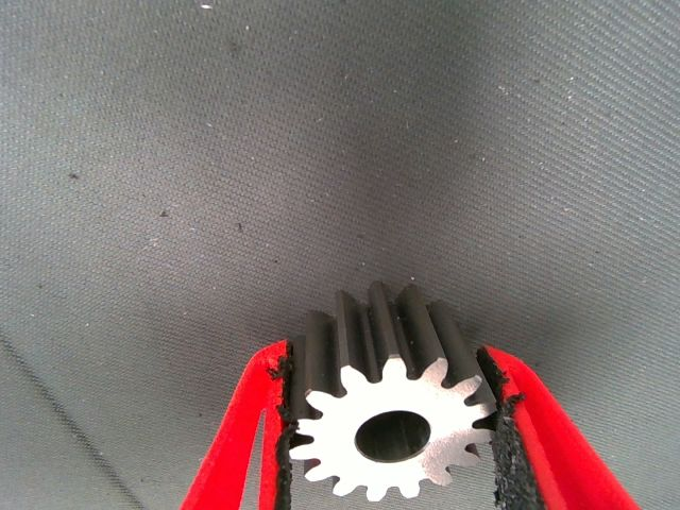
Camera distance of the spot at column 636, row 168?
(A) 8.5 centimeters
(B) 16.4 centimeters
A
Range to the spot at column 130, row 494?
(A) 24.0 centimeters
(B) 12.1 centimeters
B
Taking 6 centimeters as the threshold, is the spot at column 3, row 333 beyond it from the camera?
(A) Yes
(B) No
A
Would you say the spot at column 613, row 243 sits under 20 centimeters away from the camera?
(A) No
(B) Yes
B
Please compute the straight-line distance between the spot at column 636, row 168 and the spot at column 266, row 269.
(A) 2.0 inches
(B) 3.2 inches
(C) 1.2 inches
B
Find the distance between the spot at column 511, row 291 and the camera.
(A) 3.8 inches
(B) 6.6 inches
A
